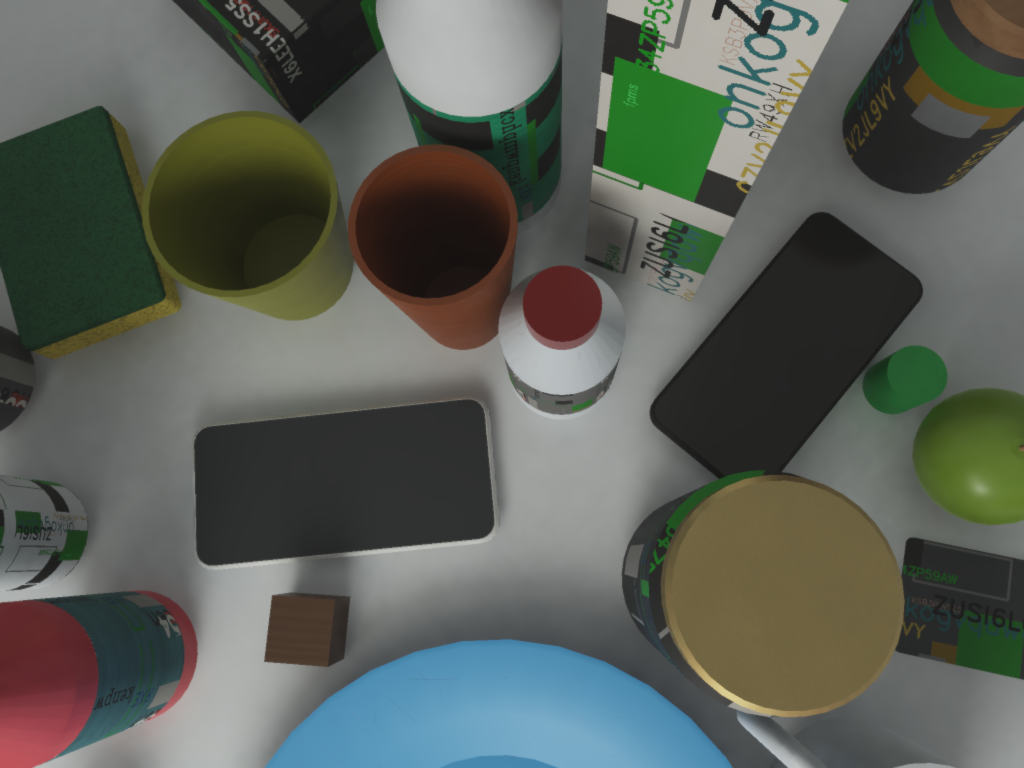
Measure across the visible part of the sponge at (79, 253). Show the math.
Actual size ~ 11.7 cm
Opposite edges: (39, 128), (106, 338)
Apparent size = sqrt((106 - 39)**2 + (338 - 128)**2) = 220 px
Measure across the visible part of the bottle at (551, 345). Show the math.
Actual size ~ 5.1 cm
Opposite edges: (504, 358), (625, 325)
Apparent size = sqrt((625 - 504)**2 + (358 - 325)**2) = 125 px
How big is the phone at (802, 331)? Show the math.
Actual size ~ 14.1 cm
Opposite edges: (697, 460), (873, 245)
Apparent size = sqrt((873 - 697)**2 + (460 - 245)**2) = 278 px
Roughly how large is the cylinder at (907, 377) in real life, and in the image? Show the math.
Actual size ~ 3.8 cm
Opposite edges: (865, 395), (944, 363)
Apparent size = sqrt((944 - 865)**2 + (395 - 363)**2) = 85 px
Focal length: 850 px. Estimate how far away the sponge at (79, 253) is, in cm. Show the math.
Depth = focal length * actual size / apparent size = 850 * 11.7 / 220 = 45.2 cm
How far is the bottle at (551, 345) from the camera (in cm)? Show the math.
Depth = focal length * actual size / apparent size = 850 * 5.1 / 125 = 34.7 cm
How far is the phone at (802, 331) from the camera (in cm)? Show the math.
Depth = focal length * actual size / apparent size = 850 * 14.1 / 278 = 43.1 cm
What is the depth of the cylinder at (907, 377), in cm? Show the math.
Depth = focal length * actual size / apparent size = 850 * 3.8 / 85 = 38.0 cm
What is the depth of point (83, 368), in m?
0.444
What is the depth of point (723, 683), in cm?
25.7
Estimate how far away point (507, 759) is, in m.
0.392
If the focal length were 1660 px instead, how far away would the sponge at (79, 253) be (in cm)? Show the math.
Depth = focal length * actual size / apparent size = 1660 * 11.7 / 220 = 88.3 cm
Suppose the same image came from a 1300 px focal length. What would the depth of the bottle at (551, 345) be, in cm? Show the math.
Depth = focal length * actual size / apparent size = 1300 * 5.1 / 125 = 53.0 cm
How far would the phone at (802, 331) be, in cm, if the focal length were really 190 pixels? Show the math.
Depth = focal length * actual size / apparent size = 190 * 14.1 / 278 = 9.6 cm
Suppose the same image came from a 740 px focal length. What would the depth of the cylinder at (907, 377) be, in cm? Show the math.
Depth = focal length * actual size / apparent size = 740 * 3.8 / 85 = 33.1 cm
